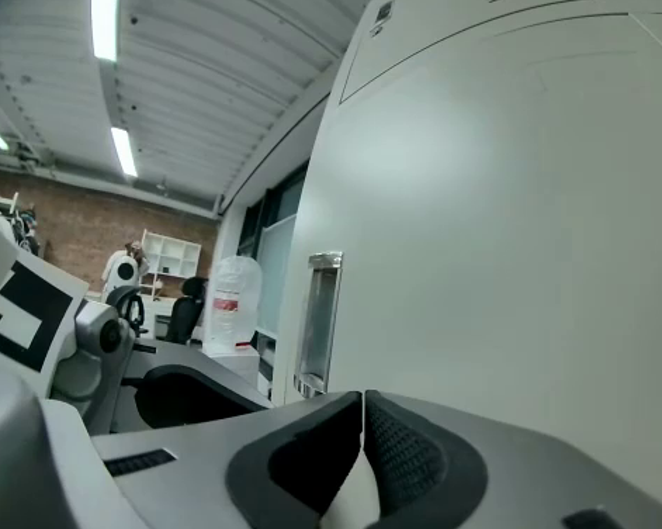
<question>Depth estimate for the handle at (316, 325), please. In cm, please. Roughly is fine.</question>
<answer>Approx. 15 centimetres</answer>
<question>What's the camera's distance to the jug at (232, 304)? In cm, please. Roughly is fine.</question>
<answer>Approx. 114 centimetres</answer>
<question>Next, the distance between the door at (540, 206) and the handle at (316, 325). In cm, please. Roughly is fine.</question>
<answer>Approx. 15 centimetres</answer>
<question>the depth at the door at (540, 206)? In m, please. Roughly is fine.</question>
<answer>Approx. 0.06 metres</answer>
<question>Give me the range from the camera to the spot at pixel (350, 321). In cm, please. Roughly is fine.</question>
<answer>Approx. 13 centimetres</answer>
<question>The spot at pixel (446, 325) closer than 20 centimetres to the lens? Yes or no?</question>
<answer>Yes</answer>
